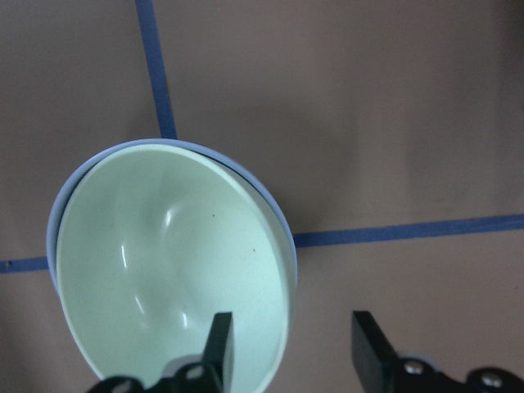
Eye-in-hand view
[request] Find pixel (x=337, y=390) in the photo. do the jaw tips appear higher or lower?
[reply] higher
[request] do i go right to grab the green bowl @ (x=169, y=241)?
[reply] no
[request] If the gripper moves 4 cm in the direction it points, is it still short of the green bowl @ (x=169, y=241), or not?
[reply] yes
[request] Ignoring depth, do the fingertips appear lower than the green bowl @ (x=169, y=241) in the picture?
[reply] yes
